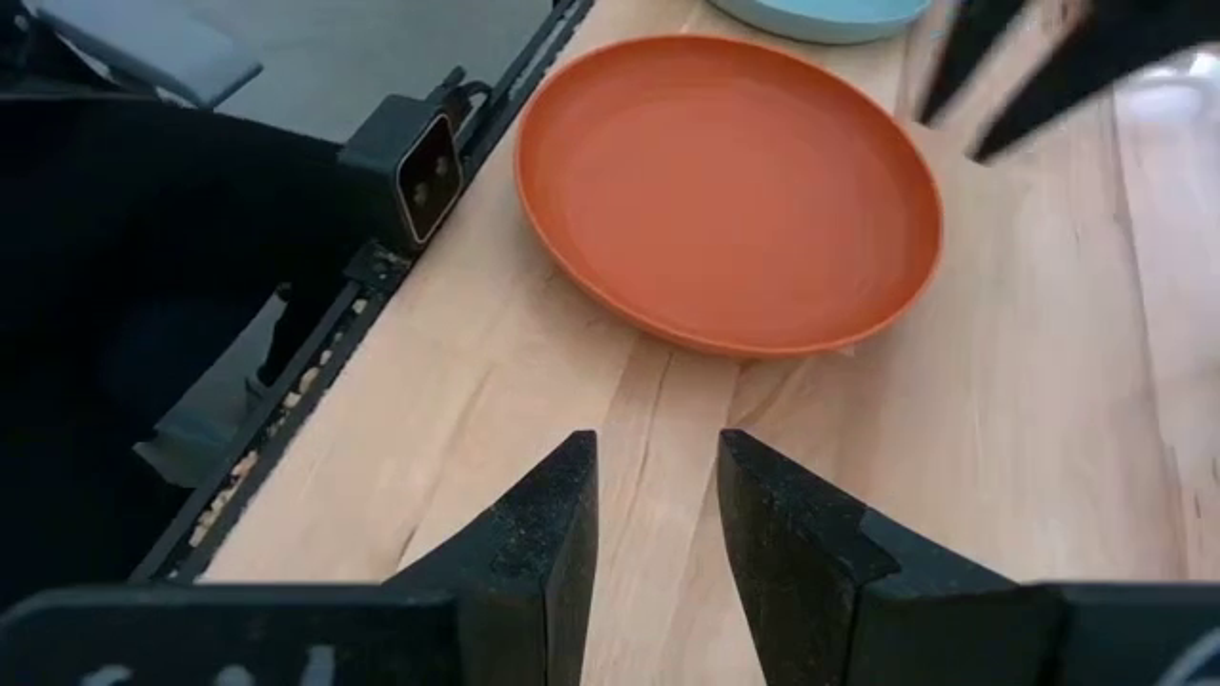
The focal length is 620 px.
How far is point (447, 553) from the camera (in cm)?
6.4
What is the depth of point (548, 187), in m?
0.28
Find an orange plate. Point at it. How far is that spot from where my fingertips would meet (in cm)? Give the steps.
Where the fingertips would meet: at (667, 451), depth ≈ 10.9 cm
Orange plate: at (725, 172), depth ≈ 30.5 cm
Forward = object depth − fingertip depth = 30.5 − 10.9 = 19.6 cm
Right of the fingertips ≈ 4.8 cm
Down from the fingertips ≈ -10.5 cm
Distance = √(forward² + right² + down²) = √(19.6² + 4.8² + (-10.5)²) = 22.7 cm
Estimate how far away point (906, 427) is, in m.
0.25
